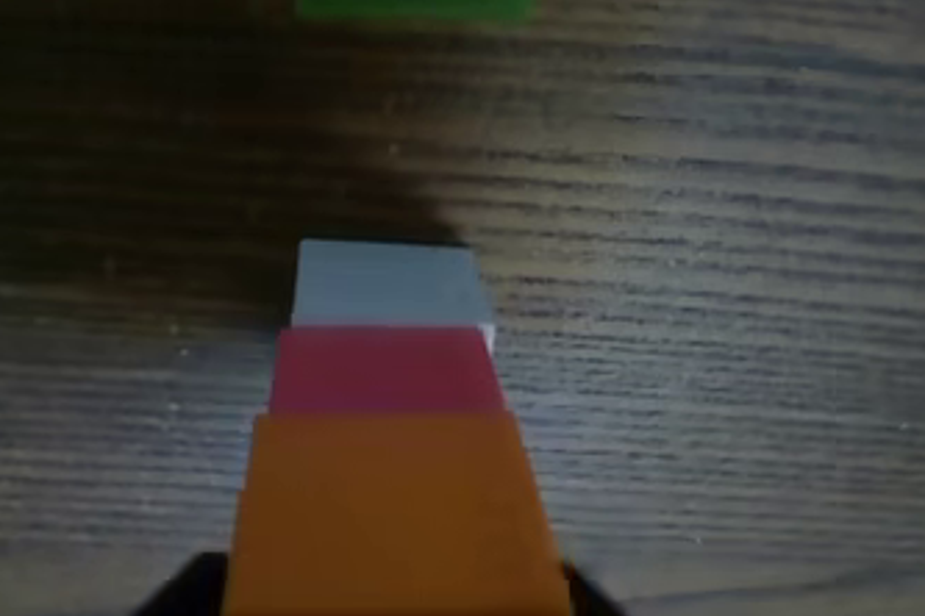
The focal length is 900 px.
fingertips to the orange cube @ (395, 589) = 3 centimetres
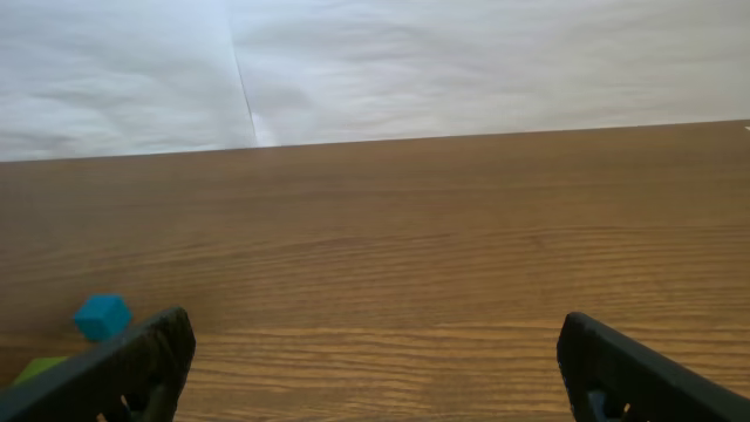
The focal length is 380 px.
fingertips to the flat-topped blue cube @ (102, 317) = 31 centimetres
